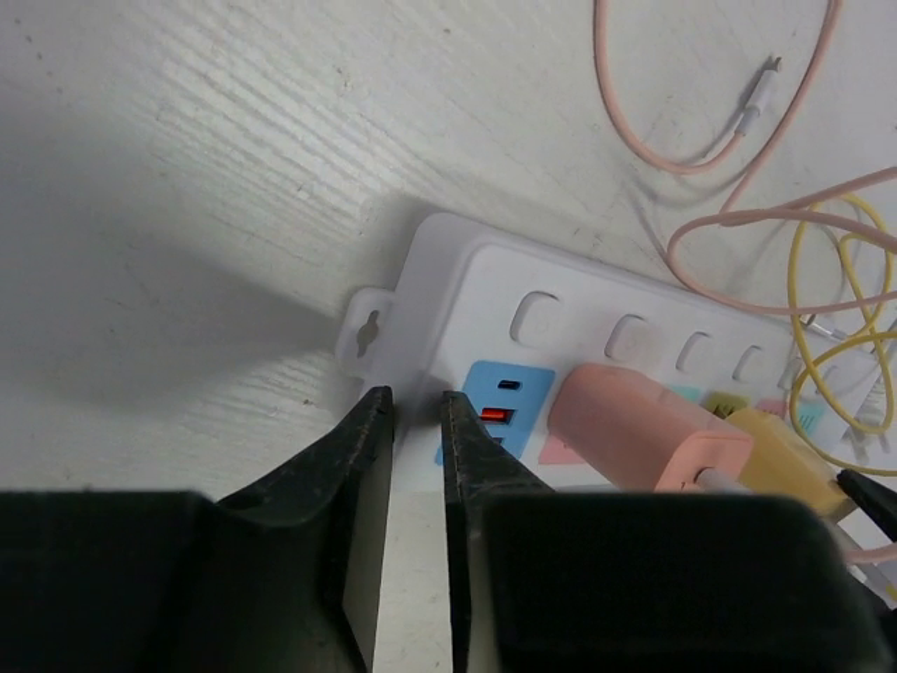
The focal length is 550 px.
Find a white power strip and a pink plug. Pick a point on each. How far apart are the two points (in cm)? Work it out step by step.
White power strip: pixel (496, 300), depth: about 14.9 cm
Pink plug: pixel (639, 433), depth: about 15.2 cm
Offset across the image: about 5.4 cm
Depth offset = 15.2 - 14.9 = 0.3 cm
Straight-line distance = sqrt(offset across the image^2 + depth offset^2) = sqrt(5.4^2 + 0.3^2) = 5.4 cm
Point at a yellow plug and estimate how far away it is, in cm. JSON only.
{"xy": [782, 466], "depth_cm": 20.5}
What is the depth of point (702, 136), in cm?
20.3
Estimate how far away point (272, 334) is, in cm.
15.1
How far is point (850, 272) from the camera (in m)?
0.296
